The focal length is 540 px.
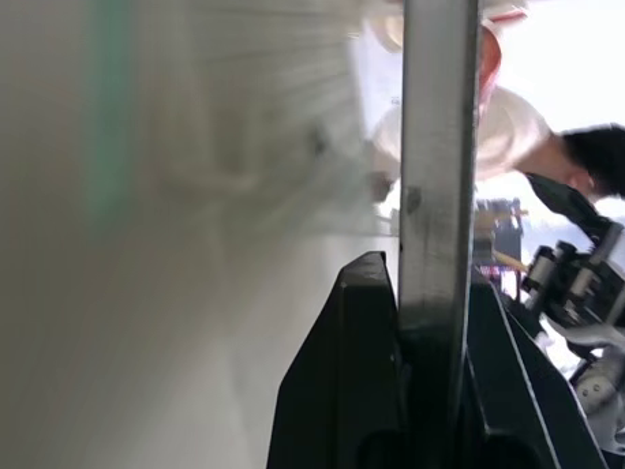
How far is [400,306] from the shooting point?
2.58 inches

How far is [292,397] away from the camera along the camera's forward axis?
0.210ft

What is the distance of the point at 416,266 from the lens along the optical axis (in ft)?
0.21

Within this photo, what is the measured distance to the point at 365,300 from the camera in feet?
0.25

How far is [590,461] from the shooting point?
0.184 ft

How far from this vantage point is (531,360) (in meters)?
0.07

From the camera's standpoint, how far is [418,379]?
64 millimetres

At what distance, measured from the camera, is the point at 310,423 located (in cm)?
6.1
